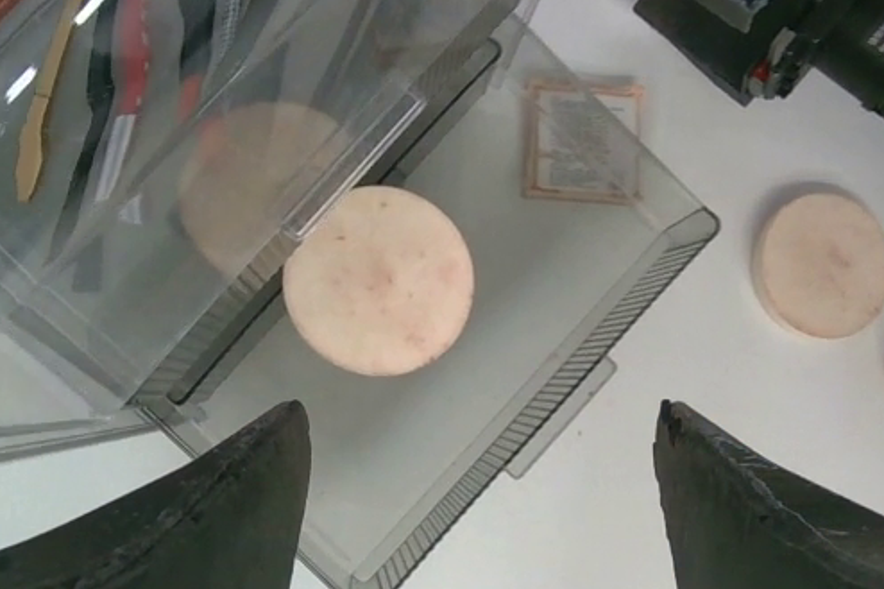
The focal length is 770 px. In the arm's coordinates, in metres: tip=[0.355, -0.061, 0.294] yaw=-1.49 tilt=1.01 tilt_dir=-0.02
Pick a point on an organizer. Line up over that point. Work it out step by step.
Organizer: at (8, 283)
Going straight down, the gripper lands at: (403, 422)
Error right in the picture ~ -0.148 m
Error up in the picture ~ 0.048 m
Picture right, in the arm's axes = (cos(yaw), sin(yaw)) = (cos(-1.49), sin(-1.49)) = (0.081, -0.997)
Picture up, in the arm's axes = (-sin(yaw), cos(yaw)) = (0.997, 0.081)
Move = error right * picture right + error up * picture up = -0.148 * (0.081, -0.997) + 0.048 * (0.997, 0.081) = (0.036, 0.151) m
Goal = tip + move = (0.355, -0.061) + (0.036, 0.151) = (0.391, 0.090) m
Length of the move = sqrt(0.036**2 + 0.151**2) = 0.155 m
Already lined up (within 0.02 m)? 0.155 >= 0.02, so no
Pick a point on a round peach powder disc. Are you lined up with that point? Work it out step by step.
Round peach powder disc: at (382, 269)
Going straight down, the gripper lands at: (403, 422)
Error right in the picture ~ -0.014 m
Error up in the picture ~ 0.071 m
Picture right, in the arm's axes = (cos(yaw), sin(yaw)) = (cos(-1.49), sin(-1.49)) = (0.081, -0.997)
Picture up, in the arm's axes = (-sin(yaw), cos(yaw)) = (0.997, 0.081)
Move = error right * picture right + error up * picture up = -0.014 * (0.081, -0.997) + 0.071 * (0.997, 0.081) = (0.070, 0.020) m
Goal = tip + move = (0.355, -0.061) + (0.070, 0.020) = (0.425, -0.041) m
Length of the move = sqrt(0.070**2 + 0.020**2) = 0.073 m
Lined up (within 0.02 m)? 0.073 >= 0.02, so no
